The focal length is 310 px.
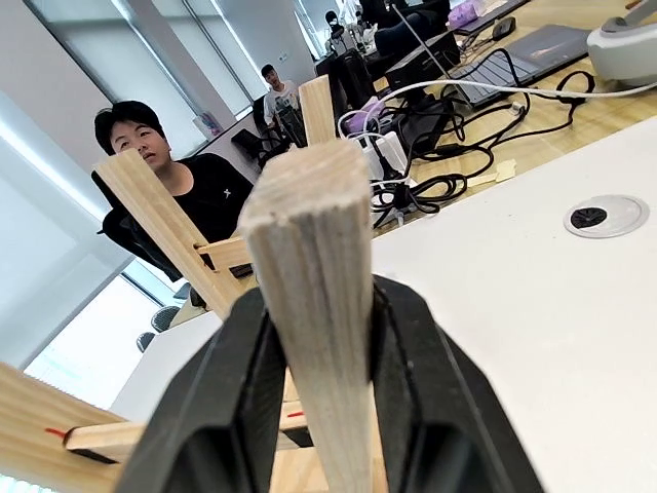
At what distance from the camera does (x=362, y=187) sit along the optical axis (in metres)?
0.064

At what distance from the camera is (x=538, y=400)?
20.1 centimetres

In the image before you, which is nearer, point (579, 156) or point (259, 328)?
point (259, 328)

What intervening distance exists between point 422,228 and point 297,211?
374 mm

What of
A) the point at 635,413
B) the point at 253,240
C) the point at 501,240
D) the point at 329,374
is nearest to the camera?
the point at 253,240

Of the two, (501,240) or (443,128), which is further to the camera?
(443,128)

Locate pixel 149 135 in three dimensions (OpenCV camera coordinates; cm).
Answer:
(-58.4, -42.3, 102.3)

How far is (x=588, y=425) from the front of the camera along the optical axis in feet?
0.584

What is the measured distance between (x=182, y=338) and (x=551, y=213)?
593 millimetres

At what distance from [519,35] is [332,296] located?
114.4 centimetres

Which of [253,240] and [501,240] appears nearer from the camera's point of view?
[253,240]

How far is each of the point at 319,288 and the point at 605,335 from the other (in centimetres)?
23.5

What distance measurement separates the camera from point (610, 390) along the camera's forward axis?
18.4cm

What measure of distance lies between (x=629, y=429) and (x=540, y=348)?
66mm

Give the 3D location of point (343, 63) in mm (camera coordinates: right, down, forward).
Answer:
(47, -612, 951)

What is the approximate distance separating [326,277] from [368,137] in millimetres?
508

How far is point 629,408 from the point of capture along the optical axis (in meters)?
0.172

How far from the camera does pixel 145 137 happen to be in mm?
1014

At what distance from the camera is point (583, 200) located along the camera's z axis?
29.8cm

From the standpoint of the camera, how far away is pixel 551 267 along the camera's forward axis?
0.869ft

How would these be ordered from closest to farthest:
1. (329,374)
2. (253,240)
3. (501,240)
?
(253,240), (329,374), (501,240)

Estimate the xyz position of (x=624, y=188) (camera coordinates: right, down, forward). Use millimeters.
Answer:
(269, -69, 281)

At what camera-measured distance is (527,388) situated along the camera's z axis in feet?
0.688
